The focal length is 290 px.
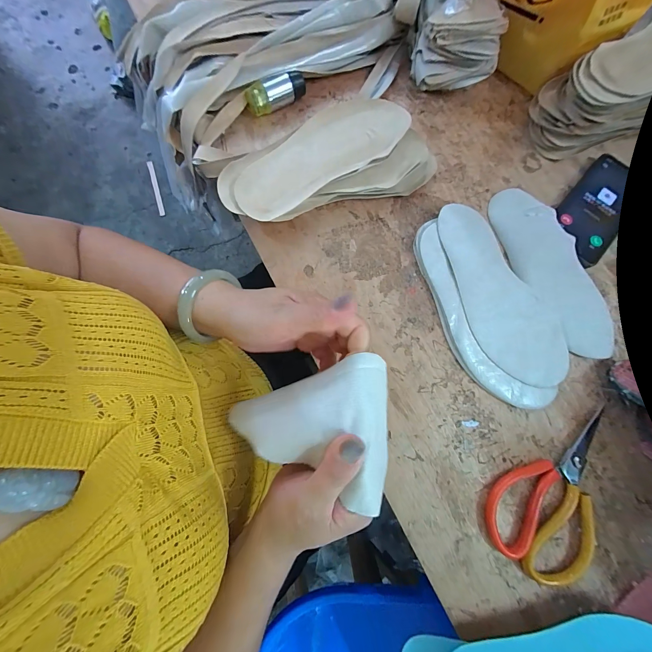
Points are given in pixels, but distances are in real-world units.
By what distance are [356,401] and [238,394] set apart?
162 mm

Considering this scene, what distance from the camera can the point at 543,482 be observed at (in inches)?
12.22

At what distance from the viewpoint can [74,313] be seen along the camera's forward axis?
0.180m

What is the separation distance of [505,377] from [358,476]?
23.2cm

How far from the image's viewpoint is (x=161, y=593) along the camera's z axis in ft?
0.514

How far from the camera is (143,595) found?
0.150 metres

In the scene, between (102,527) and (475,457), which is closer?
(102,527)

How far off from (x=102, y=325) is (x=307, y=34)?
1.496 feet

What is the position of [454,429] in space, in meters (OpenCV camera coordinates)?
(0.143, 0.115, 0.322)

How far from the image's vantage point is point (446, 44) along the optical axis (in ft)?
1.202

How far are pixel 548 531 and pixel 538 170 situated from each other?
0.447m

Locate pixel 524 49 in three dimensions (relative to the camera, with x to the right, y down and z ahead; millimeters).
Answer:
(274, -382, 396)

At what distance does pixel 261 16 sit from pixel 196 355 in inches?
17.62

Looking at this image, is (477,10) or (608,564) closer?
(608,564)

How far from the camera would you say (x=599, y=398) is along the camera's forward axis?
0.336m

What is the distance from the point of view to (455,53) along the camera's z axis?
372mm

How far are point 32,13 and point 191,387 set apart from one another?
235.7 cm

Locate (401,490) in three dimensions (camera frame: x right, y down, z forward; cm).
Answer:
(7.9, 17.3, 30.4)

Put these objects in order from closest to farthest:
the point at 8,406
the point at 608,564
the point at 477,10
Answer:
1. the point at 8,406
2. the point at 608,564
3. the point at 477,10

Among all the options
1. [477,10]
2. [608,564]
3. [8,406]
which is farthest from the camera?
[477,10]

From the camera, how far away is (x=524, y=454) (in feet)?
1.045

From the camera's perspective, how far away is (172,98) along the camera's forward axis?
37.3cm
